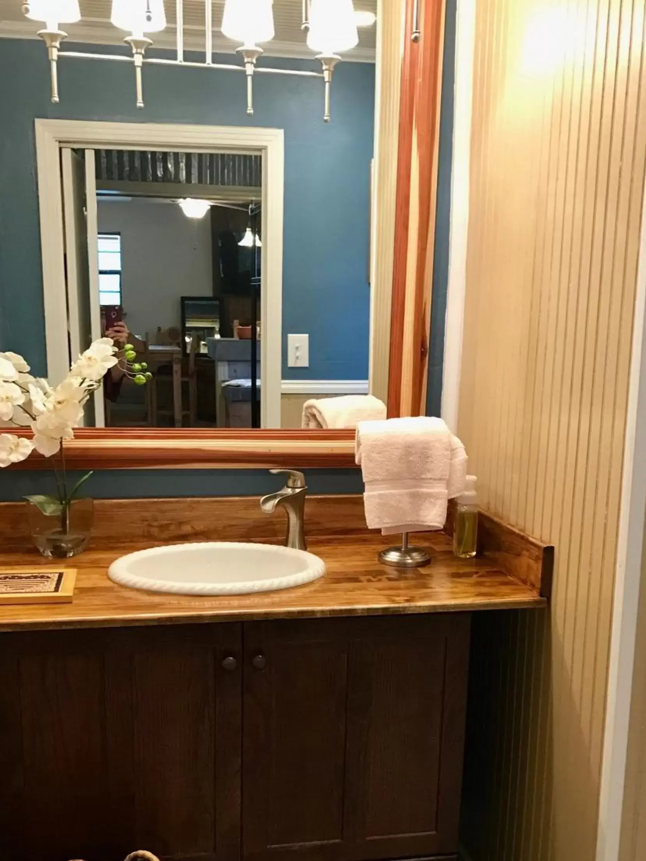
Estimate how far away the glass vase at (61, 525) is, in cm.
196.4
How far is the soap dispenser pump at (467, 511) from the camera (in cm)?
199.4
